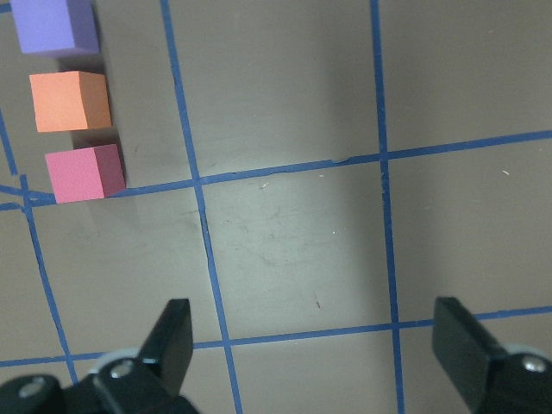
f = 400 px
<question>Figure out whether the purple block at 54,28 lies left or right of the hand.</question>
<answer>Left, as far as I can tell.</answer>
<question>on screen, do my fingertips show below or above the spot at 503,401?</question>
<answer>The fingertips appear above the spot at 503,401 in the photo.</answer>
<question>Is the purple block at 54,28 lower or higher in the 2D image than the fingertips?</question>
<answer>In the 2D image, the purple block at 54,28 appears higher than the fingertips.</answer>
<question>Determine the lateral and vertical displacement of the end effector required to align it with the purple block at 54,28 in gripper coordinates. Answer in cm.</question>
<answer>It's 26.1cm left and 16.8cm up in the gripper's frame.</answer>
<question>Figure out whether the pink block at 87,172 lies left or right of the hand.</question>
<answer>Left, as far as I can tell.</answer>
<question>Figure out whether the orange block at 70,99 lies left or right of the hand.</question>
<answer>Left, as far as I can tell.</answer>
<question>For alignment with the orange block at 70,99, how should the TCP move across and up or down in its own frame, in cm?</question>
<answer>Move the gripper 25.5cm left and 9.4cm up.</answer>
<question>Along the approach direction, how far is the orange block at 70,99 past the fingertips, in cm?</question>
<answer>Around 30.7cm to go.</answer>
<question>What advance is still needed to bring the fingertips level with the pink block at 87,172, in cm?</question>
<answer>About 31.1cm.</answer>
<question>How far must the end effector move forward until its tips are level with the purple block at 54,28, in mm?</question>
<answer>Still 302mm.</answer>
